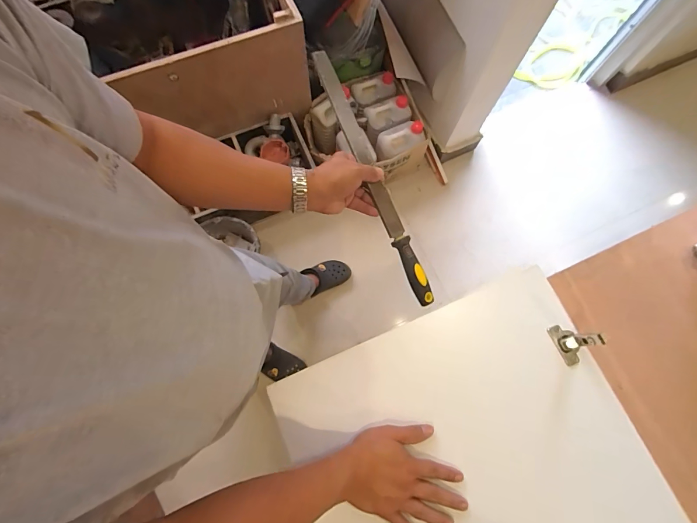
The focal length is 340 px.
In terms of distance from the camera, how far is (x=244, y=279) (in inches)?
16.14

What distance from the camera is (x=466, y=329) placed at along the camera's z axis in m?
0.55

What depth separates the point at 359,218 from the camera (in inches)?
56.83

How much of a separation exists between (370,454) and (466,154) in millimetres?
1364

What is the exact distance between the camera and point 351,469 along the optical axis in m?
0.41

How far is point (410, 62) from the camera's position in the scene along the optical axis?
47.48 inches

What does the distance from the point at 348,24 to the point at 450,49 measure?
356mm

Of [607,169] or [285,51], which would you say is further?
[607,169]

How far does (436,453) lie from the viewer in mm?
489

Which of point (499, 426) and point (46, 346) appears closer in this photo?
point (46, 346)

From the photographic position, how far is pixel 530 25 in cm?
113.2

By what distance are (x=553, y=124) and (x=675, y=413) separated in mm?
1505

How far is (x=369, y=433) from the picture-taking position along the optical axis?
47.1 centimetres

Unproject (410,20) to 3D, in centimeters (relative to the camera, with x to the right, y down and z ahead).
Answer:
(21.2, -82.8, 117.2)

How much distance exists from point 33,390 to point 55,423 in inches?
0.84

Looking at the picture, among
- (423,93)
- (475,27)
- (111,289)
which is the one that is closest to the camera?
(111,289)

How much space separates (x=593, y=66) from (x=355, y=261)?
1434 mm

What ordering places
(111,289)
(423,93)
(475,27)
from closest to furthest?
(111,289)
(475,27)
(423,93)

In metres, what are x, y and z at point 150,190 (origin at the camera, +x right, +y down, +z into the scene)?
(-0.179, -0.064, 0.307)

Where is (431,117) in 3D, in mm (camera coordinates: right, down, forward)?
(343, -598, 1415)

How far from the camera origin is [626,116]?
1.60 metres

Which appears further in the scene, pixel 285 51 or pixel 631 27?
pixel 631 27

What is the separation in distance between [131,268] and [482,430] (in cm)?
50.6
